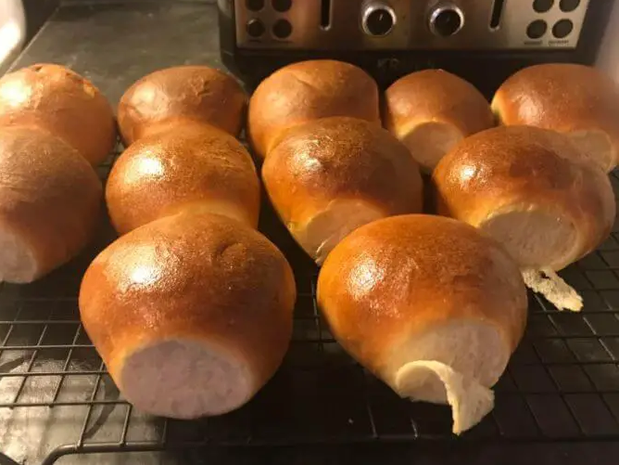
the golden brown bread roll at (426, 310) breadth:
8 cm
